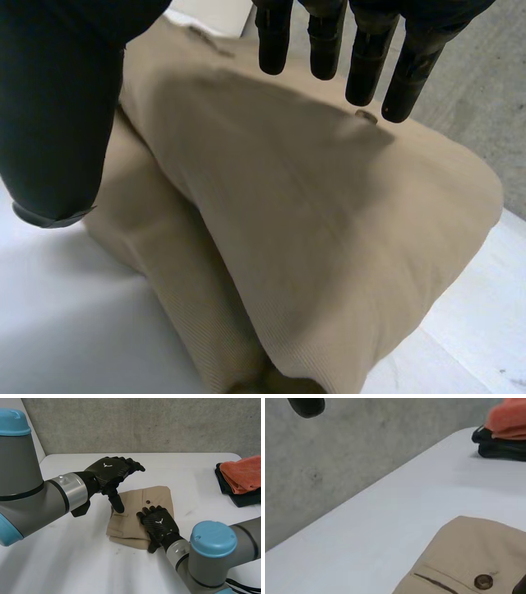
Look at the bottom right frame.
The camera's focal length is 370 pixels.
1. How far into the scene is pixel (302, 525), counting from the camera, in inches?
It's 29.3 inches away.
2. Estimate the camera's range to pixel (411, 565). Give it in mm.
Looks like 474 millimeters.
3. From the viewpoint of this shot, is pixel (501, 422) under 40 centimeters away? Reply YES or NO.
NO
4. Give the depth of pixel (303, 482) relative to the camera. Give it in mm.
I'd estimate 740 millimeters.
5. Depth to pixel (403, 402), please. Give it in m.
It's 0.879 meters away.
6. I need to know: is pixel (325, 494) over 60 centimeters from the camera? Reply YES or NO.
YES
